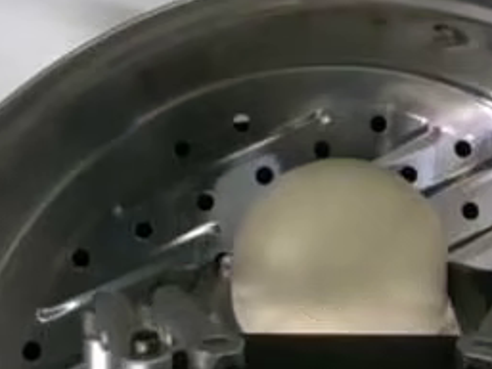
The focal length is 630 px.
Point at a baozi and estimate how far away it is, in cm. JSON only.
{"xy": [337, 238], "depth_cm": 19.9}
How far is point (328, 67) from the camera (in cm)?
24.1
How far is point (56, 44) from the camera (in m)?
0.402
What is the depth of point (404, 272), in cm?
19.9
